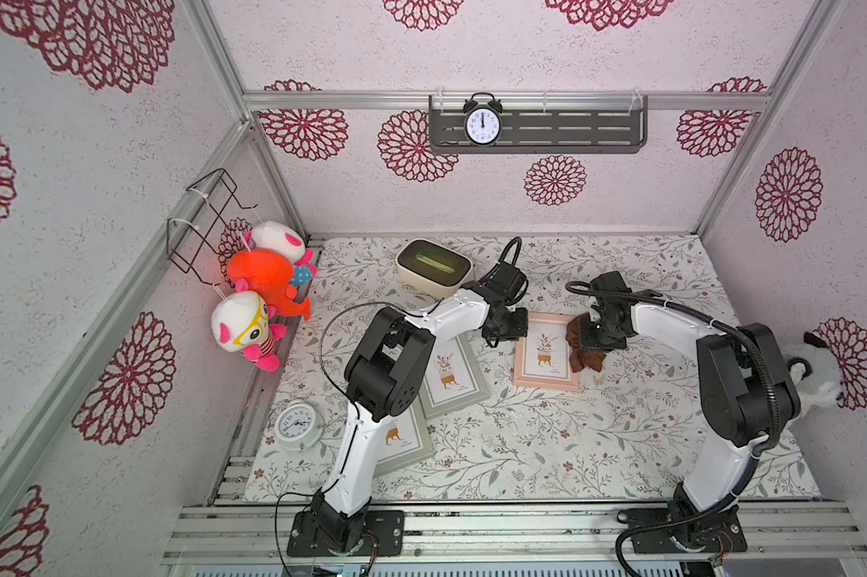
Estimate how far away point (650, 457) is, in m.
0.846
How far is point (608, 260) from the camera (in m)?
1.183
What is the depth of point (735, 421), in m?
0.500
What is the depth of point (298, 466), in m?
0.832
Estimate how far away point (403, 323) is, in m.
0.600
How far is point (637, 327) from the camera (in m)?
0.702
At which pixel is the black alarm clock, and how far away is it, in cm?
(483, 112), 90.7 cm
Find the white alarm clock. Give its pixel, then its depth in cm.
(299, 425), 84.8 cm
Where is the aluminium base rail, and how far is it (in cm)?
(807, 532), 77.1 cm
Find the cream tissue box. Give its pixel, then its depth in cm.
(424, 268), 107.9 cm
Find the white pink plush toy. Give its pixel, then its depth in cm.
(277, 237), 95.8 cm
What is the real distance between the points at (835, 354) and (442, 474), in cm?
79.9
